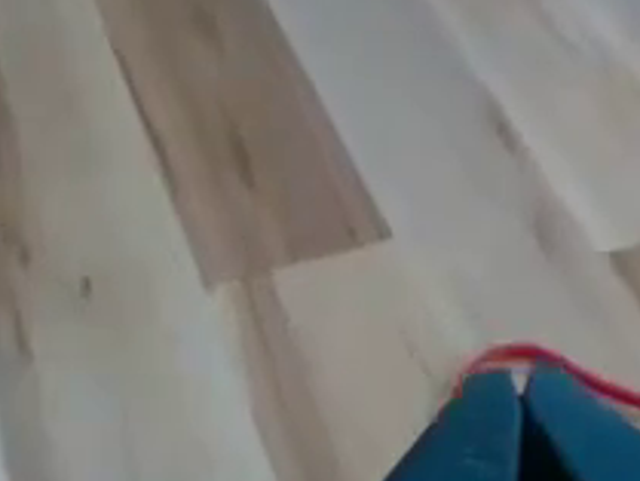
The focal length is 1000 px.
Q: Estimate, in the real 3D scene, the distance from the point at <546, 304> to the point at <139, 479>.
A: 92 mm
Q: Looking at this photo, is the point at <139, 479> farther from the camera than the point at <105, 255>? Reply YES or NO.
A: NO
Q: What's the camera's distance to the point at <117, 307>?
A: 207 mm
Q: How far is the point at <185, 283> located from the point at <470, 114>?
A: 87 mm
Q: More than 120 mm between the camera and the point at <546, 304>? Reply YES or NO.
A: YES
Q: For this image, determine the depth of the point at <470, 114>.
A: 252 mm
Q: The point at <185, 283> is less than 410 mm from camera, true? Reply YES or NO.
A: YES
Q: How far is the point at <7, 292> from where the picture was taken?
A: 208 mm
